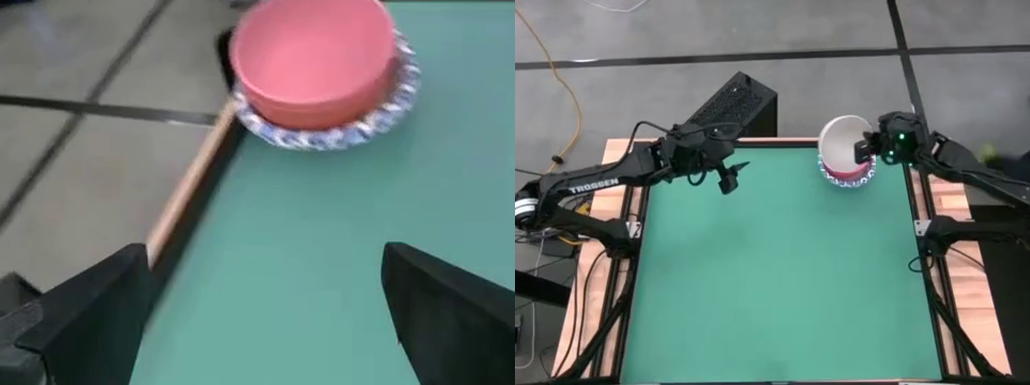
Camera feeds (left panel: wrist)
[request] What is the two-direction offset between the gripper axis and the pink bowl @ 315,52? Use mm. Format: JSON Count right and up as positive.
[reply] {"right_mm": 81, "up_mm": 30}
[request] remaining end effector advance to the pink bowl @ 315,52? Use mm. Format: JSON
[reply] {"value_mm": 376}
